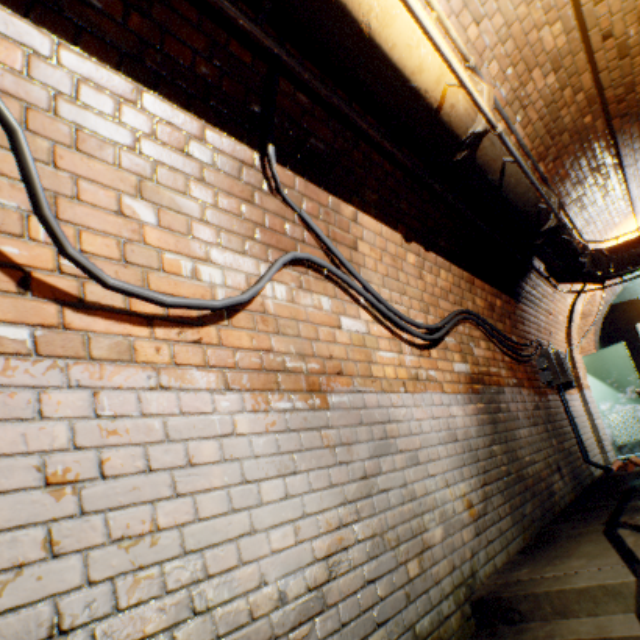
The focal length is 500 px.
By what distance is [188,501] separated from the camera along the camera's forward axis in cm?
169

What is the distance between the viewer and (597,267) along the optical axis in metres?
6.49

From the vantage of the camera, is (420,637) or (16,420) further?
(420,637)

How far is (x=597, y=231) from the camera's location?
7931 millimetres

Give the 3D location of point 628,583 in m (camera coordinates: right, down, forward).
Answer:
(1.59, 1.36, 2.37)

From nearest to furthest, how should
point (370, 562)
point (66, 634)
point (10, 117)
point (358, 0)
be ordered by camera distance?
point (66, 634), point (10, 117), point (358, 0), point (370, 562)

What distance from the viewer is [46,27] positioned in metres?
1.80

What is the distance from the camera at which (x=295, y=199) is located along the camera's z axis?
2794 mm

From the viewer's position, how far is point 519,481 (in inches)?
171

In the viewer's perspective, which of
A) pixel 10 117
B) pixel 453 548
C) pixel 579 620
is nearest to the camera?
pixel 10 117

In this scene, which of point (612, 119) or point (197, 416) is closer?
point (197, 416)

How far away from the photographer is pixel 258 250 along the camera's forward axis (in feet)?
8.09

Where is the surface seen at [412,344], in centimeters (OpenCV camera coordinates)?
(68, 19, 356)

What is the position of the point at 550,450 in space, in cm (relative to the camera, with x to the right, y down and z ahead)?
(271, 154, 558)

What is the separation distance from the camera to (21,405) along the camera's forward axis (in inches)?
55.6

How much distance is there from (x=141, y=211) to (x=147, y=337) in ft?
1.65

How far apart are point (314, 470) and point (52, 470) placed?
3.70ft

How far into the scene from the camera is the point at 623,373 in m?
9.36

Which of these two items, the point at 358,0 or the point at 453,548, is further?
the point at 453,548

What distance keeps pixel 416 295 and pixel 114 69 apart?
251cm

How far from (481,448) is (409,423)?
1.16 meters

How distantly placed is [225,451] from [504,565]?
258 centimetres

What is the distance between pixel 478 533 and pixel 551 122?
159 inches
